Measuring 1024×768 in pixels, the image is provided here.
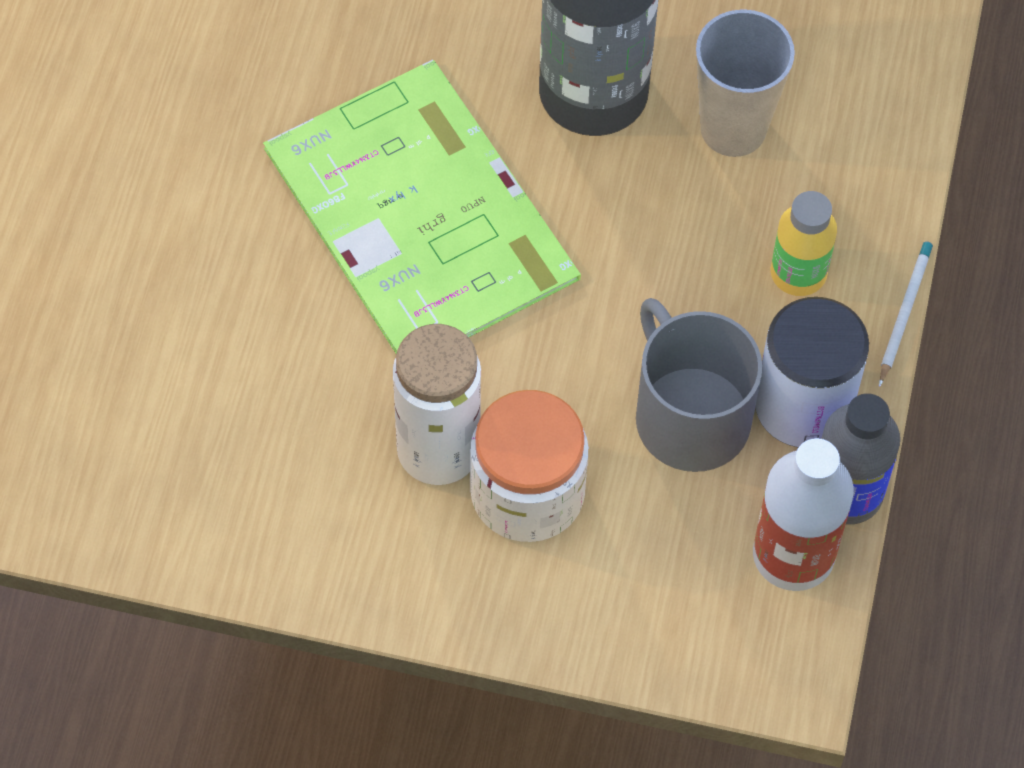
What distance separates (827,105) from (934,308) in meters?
0.945

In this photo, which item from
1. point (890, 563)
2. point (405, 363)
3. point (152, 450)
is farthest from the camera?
point (890, 563)

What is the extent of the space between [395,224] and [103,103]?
26.1cm

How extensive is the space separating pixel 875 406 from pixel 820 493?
8.3 centimetres

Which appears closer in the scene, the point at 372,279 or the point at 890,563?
the point at 372,279

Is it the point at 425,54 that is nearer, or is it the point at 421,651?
the point at 421,651

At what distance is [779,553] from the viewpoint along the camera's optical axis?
209.8 cm

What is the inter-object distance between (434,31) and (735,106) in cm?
27.7

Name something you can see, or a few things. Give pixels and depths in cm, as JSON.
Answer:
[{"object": "jar", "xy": [436, 403], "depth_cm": 206.1}, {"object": "bottle", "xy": [865, 450], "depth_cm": 207.8}]

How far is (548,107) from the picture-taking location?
231.8 centimetres

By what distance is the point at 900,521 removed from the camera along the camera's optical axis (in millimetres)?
3128

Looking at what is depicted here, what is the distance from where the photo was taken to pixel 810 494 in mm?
2028

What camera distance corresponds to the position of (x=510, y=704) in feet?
9.940

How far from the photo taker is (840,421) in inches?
82.12

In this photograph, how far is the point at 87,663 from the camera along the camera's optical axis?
3.044m

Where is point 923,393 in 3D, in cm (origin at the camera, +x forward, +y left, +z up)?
(319.6, -44.9, -1.0)

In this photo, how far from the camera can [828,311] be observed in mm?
2126

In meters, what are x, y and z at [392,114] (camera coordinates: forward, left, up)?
(2.314, 0.094, 0.213)
